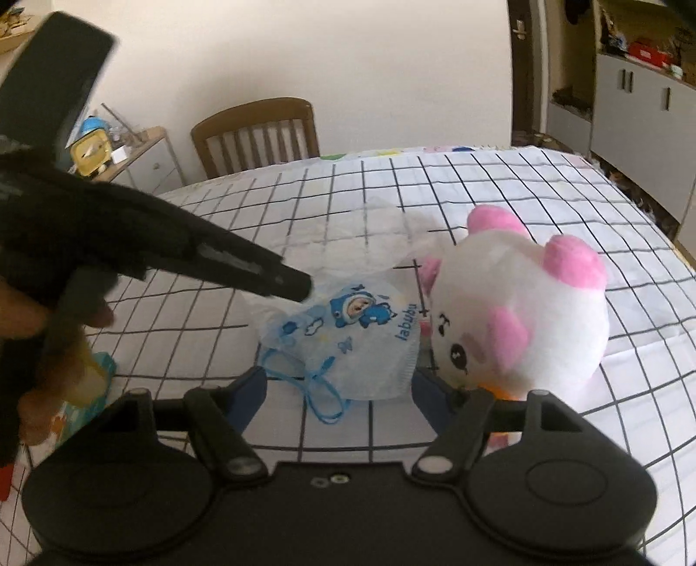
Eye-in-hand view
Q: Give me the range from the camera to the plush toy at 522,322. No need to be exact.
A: ~11 centimetres
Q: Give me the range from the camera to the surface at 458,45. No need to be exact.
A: ~80 centimetres
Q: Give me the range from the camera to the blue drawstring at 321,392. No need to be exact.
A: ~18 centimetres
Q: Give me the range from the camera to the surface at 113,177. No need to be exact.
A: ~70 centimetres
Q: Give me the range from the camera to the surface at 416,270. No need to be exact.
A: ~25 centimetres
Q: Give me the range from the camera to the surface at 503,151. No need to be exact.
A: ~40 centimetres
